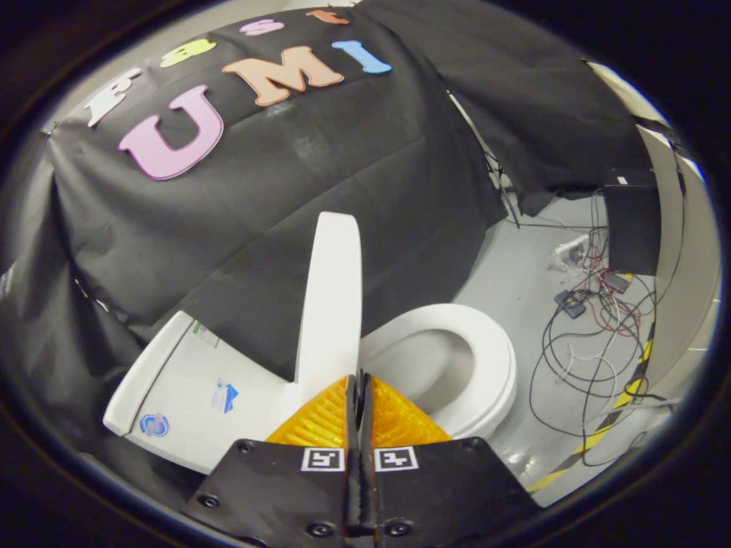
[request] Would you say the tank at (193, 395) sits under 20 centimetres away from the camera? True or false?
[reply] False.
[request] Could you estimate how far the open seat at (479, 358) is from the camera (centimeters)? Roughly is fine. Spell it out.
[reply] Thirty-one centimetres.
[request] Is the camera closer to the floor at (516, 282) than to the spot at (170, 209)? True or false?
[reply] False.
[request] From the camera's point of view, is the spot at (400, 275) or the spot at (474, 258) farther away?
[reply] The spot at (474, 258).
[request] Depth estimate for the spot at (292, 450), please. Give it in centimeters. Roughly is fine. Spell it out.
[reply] Six centimetres.
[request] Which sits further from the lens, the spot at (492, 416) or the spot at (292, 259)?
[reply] The spot at (292, 259).
